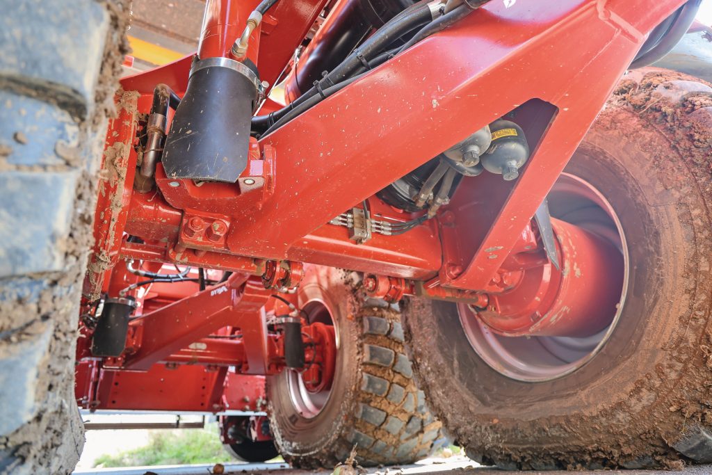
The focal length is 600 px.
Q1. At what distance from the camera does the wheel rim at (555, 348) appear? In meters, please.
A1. about 2.09 metres

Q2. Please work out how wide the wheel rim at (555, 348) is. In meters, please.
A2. about 0.68 metres

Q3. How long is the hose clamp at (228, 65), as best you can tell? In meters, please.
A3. about 0.15 metres

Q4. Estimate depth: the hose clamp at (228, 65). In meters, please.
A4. about 1.30 metres

